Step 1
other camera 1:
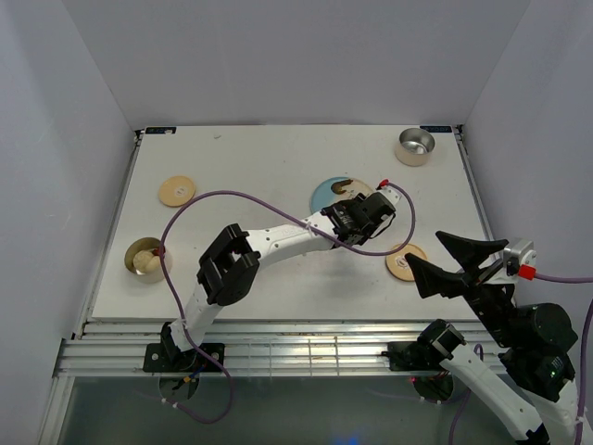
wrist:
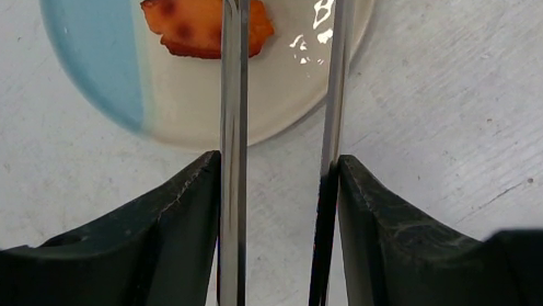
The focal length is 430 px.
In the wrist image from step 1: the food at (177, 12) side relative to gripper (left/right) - left
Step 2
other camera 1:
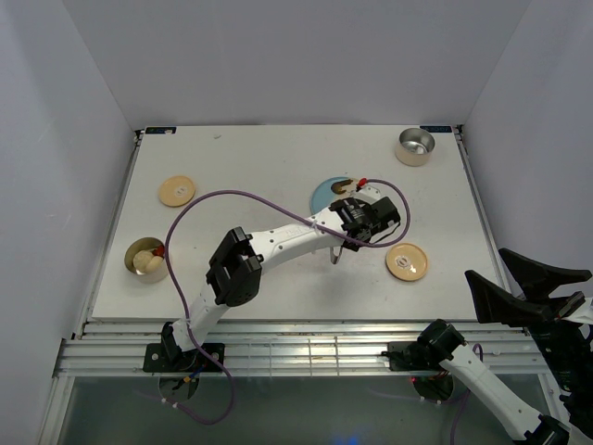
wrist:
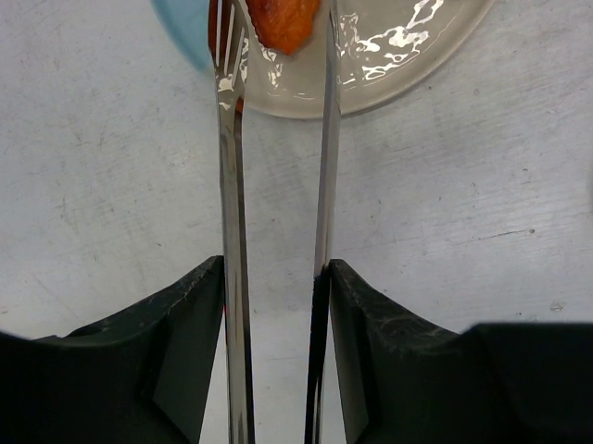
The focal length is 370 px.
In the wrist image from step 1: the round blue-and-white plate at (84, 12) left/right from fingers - left 13 cm
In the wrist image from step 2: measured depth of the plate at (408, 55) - 19 cm
